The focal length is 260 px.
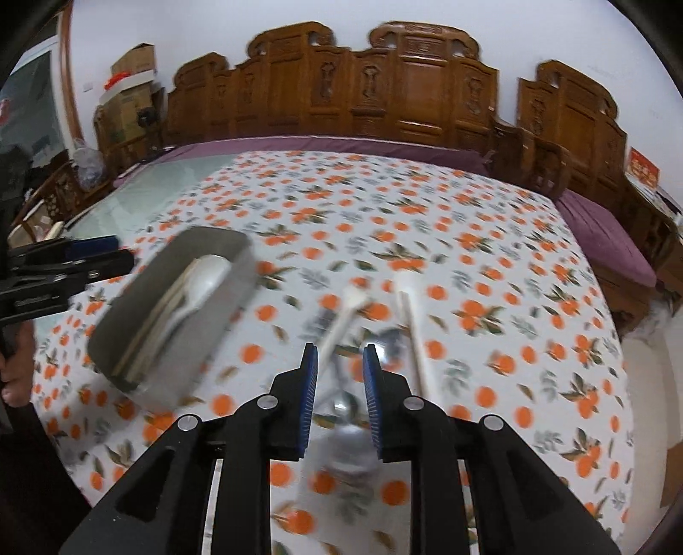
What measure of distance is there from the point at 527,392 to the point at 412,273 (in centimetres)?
18.6

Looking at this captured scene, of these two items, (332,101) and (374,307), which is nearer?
(374,307)

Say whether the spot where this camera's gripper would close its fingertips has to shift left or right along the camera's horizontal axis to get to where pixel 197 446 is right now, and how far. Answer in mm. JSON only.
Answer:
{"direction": "left", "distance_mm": 41}

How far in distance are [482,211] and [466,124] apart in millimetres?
841

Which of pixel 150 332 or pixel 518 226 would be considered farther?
pixel 518 226

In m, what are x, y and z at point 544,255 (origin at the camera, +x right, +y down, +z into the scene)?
(0.325, -0.053, 0.324)

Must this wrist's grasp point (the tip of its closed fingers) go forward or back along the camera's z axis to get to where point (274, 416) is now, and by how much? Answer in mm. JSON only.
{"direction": "back", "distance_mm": 56}

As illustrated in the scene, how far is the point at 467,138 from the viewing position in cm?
93.8

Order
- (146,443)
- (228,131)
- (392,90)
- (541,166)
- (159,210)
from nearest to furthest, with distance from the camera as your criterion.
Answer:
(146,443) < (159,210) < (541,166) < (392,90) < (228,131)

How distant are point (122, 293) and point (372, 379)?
0.282 m

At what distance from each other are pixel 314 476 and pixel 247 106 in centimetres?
163.7

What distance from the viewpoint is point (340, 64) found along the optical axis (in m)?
0.934

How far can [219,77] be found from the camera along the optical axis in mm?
1103

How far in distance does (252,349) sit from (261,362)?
0.057 feet

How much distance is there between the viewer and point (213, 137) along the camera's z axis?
132.6cm

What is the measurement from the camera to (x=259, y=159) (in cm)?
60.8

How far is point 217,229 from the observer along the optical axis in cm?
28.7

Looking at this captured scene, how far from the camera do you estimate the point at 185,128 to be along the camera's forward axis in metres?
1.344

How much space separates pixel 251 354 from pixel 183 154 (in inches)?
60.09

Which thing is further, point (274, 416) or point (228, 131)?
point (228, 131)

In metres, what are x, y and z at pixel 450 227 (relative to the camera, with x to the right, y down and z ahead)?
(0.167, -0.091, 0.365)

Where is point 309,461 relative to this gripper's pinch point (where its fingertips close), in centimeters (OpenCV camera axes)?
(-2.4, 9.3, 3.7)

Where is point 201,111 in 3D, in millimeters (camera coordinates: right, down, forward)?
(-902, -1154, 1249)

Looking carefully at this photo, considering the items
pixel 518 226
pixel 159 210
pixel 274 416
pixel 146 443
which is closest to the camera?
pixel 274 416

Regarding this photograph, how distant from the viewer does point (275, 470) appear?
16.0cm

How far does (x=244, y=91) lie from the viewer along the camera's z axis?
1.126 m

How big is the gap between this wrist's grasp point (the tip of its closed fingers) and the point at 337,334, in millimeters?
114
